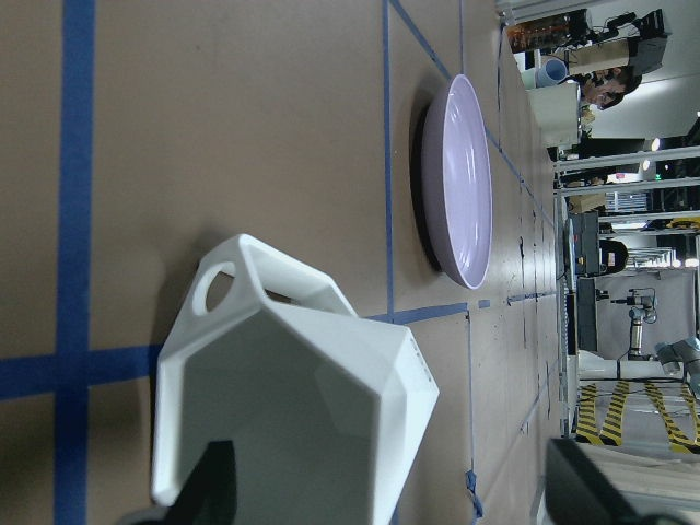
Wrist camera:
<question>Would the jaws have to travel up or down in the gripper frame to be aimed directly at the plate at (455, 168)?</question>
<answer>Shift up.</answer>
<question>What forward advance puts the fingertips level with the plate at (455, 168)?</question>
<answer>36.8cm.</answer>
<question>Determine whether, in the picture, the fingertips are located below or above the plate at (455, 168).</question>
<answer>The fingertips appear below the plate at (455, 168) in the picture.</answer>
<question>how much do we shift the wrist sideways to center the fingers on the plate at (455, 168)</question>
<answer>About 9.2cm to the right, I think.</answer>
